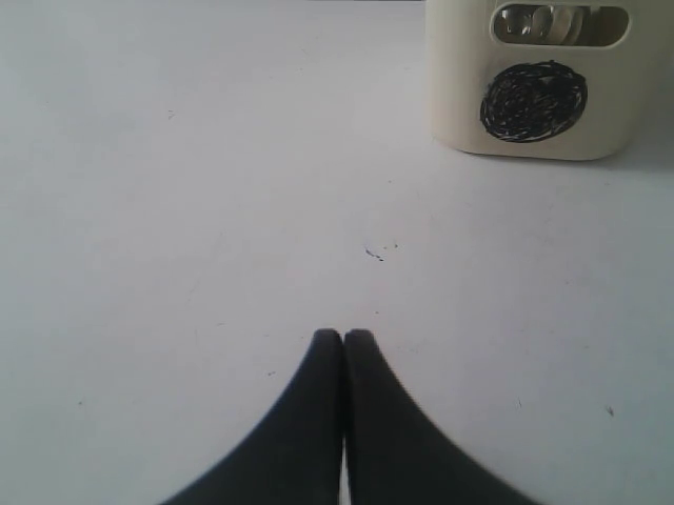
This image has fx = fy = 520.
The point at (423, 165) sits 16 inches from the camera.
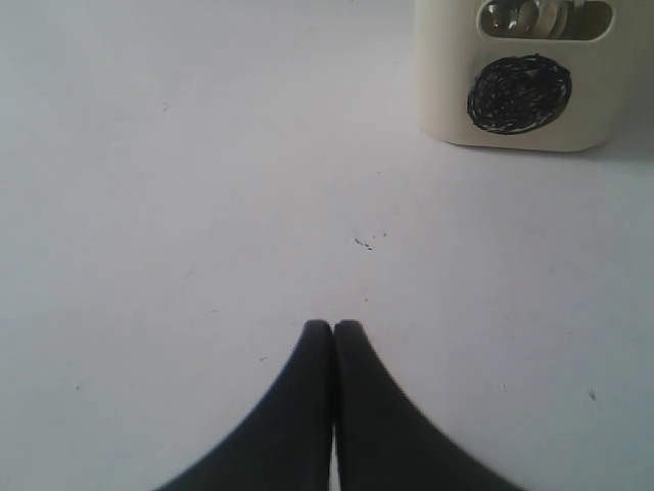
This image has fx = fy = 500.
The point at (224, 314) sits 11 inches from the camera.
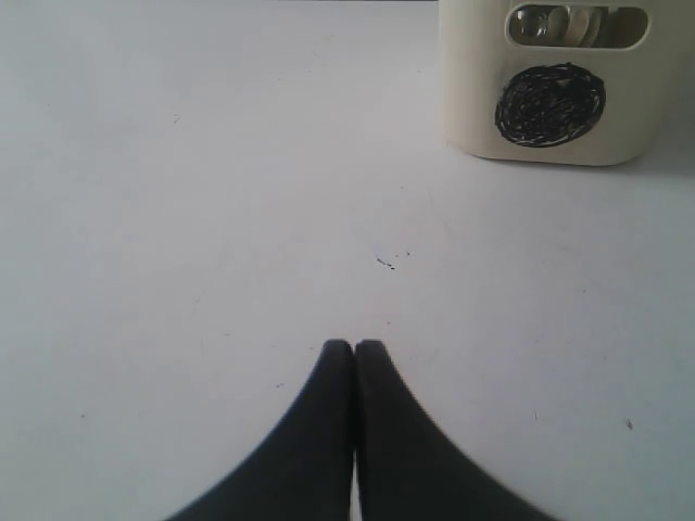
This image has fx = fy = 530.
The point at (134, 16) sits 26 inches from the camera.
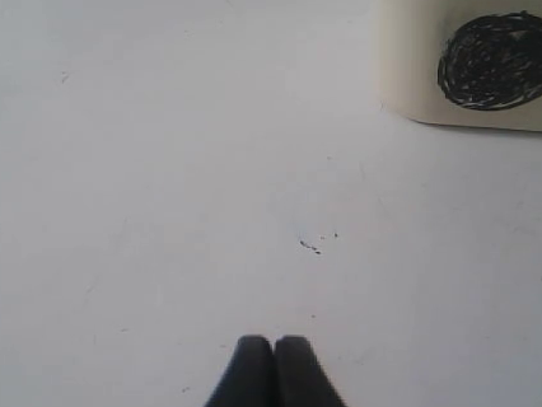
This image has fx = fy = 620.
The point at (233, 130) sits 16 inches from the camera.
